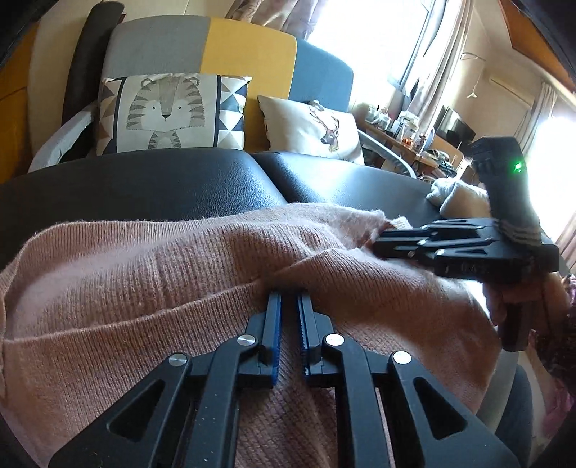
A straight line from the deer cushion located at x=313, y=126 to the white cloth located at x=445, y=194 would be 55.1cm long.
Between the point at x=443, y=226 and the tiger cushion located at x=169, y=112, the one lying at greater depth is the tiger cushion located at x=169, y=112.
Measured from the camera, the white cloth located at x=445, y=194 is 45.4cm away.
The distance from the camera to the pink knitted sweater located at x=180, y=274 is 11.2cm.
